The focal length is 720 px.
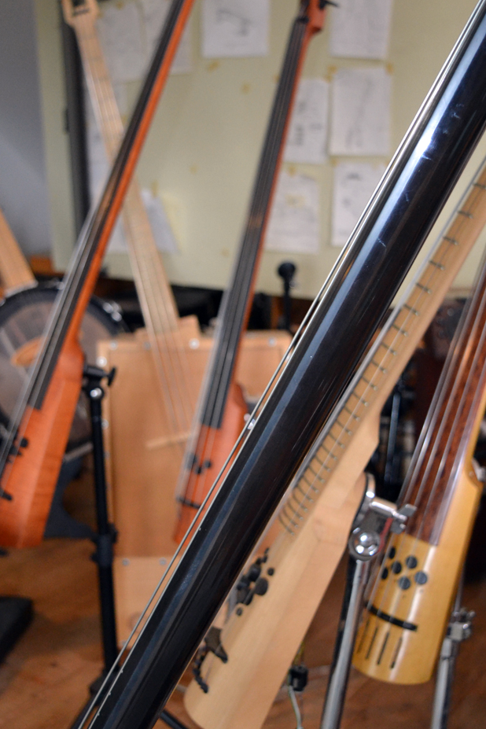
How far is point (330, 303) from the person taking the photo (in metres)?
0.40

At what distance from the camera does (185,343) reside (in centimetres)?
175

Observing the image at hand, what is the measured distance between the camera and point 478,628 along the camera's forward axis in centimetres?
190

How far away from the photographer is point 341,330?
1.28 ft

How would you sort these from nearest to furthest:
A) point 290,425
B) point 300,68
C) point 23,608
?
point 290,425, point 300,68, point 23,608

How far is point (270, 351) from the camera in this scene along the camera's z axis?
1753 mm

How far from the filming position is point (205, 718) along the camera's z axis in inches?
31.6

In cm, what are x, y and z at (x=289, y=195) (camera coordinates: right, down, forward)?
(16, -57, 243)

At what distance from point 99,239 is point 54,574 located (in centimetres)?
118

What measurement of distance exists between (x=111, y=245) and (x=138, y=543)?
1.45m

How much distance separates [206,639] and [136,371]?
96 centimetres

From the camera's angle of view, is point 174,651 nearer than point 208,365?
Yes

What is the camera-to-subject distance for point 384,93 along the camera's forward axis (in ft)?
7.19

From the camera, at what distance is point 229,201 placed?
257 cm

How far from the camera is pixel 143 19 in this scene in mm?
2588

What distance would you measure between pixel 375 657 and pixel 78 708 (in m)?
0.96

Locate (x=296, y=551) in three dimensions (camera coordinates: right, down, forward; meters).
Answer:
(0.06, 0.21, 0.79)

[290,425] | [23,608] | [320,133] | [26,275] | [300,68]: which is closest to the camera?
[290,425]

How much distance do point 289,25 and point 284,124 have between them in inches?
34.2

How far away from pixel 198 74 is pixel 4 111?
55.3 inches

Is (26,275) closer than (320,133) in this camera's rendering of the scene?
No

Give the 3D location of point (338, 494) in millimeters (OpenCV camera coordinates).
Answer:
(102, 138, 763)

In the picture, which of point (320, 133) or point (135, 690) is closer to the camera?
point (135, 690)
